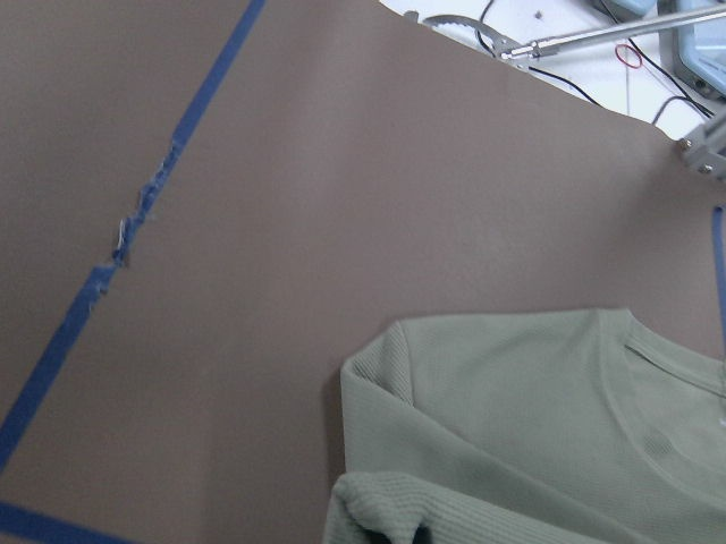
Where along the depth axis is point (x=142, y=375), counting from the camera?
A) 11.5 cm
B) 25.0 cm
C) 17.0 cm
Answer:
B
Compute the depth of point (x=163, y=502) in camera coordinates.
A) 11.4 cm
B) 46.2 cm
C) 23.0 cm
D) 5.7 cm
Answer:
C
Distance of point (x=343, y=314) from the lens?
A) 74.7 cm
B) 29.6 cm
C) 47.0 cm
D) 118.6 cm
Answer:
B
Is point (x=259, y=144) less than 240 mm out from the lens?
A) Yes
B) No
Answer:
B
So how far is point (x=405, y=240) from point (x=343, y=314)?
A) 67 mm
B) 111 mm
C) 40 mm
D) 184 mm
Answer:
A
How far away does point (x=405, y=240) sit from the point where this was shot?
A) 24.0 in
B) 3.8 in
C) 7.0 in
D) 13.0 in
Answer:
D
